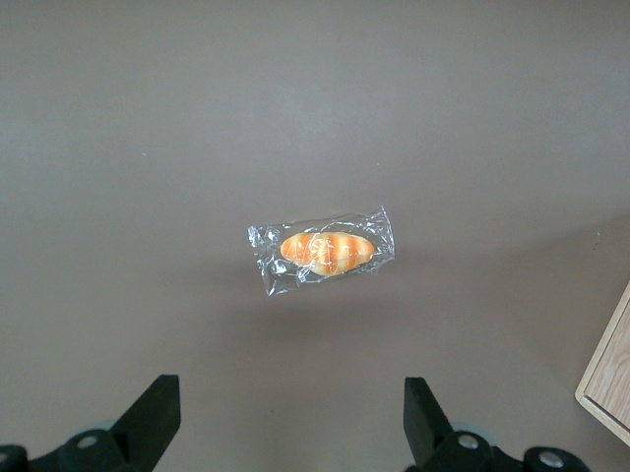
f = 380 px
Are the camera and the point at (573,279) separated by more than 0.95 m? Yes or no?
No.
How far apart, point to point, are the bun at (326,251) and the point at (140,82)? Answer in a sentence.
The bun at (326,251) and the point at (140,82) sit about 0.343 m from each other.
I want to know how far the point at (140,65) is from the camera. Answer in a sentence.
The depth at the point at (140,65) is 0.514 m.
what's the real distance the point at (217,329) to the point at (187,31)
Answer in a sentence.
The straight-line distance between the point at (217,329) and the point at (187,31) is 0.421 m.
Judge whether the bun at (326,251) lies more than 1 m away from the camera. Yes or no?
No.
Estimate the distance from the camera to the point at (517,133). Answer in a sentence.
The depth of the point at (517,133) is 0.543 m.
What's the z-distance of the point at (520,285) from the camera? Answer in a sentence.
The depth at the point at (520,285) is 0.587 m.
